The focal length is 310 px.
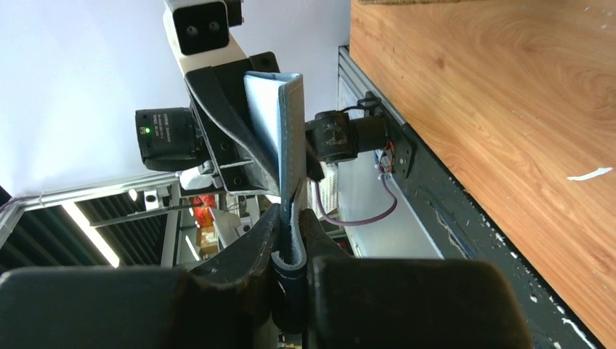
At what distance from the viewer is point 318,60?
0.773m

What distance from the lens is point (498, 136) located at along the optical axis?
12.20 inches

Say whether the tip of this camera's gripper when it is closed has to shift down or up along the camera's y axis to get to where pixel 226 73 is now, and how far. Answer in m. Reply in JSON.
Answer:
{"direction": "up", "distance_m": 0.100}

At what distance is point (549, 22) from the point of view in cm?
23.8

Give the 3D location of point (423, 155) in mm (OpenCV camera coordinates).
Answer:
(177, -25, 464)

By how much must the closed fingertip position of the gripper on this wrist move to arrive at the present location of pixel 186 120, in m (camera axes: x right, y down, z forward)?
(-0.115, -0.072, 0.169)

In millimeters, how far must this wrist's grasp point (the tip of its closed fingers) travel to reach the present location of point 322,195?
900

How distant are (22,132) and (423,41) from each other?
896 mm

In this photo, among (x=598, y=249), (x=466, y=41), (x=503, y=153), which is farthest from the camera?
(x=466, y=41)

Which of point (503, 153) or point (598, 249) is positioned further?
point (503, 153)

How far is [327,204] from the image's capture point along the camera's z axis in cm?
107.6

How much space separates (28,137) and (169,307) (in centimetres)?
97.4

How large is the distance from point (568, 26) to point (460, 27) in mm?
125

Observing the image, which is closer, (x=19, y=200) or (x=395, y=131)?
(x=395, y=131)

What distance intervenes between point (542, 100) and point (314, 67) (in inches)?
23.25

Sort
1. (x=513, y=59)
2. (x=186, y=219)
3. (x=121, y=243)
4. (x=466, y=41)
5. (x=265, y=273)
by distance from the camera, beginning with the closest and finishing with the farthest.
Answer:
(x=265, y=273) → (x=513, y=59) → (x=466, y=41) → (x=121, y=243) → (x=186, y=219)

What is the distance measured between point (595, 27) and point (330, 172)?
31.88 inches

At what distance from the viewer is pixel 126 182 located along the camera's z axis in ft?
2.900

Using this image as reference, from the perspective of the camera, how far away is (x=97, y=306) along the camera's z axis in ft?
0.103

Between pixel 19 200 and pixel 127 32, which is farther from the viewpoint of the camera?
pixel 19 200

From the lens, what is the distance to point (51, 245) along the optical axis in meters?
2.496

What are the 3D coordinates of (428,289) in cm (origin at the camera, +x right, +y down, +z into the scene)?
(1.3, 1.2, 3.2)

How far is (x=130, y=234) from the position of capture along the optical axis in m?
3.754

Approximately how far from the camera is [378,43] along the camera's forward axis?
549 mm

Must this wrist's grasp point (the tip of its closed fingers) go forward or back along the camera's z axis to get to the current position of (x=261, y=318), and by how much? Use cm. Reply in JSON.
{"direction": "back", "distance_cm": 8.3}

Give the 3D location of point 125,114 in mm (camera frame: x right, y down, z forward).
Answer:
(-443, -143, 763)

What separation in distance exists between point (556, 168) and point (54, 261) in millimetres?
3259
